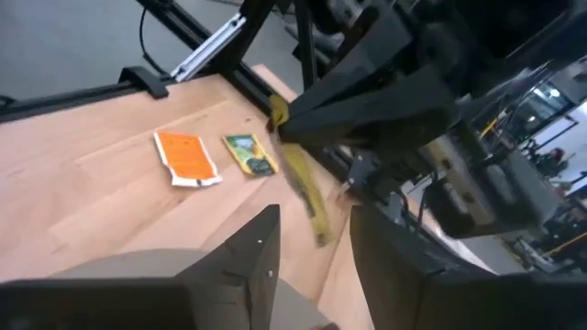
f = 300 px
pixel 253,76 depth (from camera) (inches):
22.4
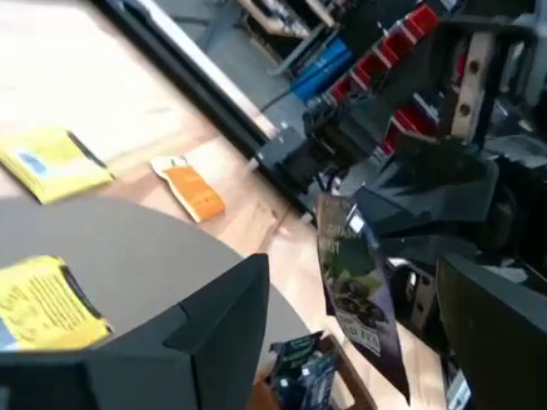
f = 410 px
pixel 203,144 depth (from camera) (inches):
20.7
